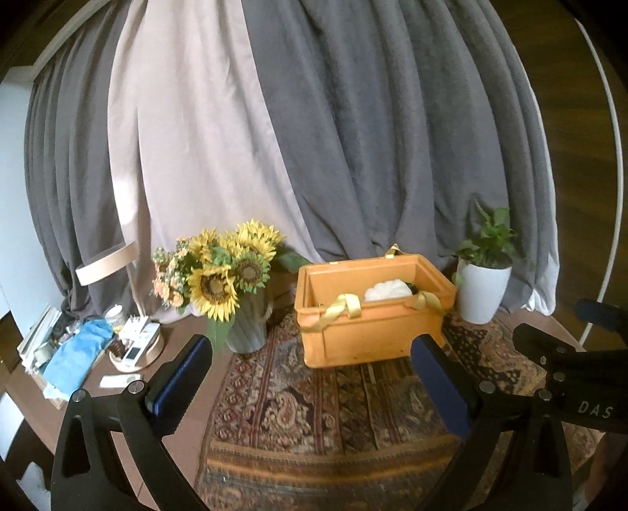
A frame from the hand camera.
Need to know the nearer one: the point at (376, 462) or the point at (271, 173). -> The point at (376, 462)
Please report the distance between the lens and the point at (382, 392). In millimeters, please. -> 374 mm
which one is more distant the point at (118, 202) or the point at (220, 92) -> The point at (118, 202)
Of the point at (198, 343) and the point at (179, 83), which one is farther from the camera? -> The point at (179, 83)
Please compute the straight-line distance between the point at (376, 462) and the point at (382, 392). In millimeters, please. -> 138 mm
Measure how far the point at (271, 173) and the point at (118, 202) are from each other. In millimeters, please. -> 449 mm
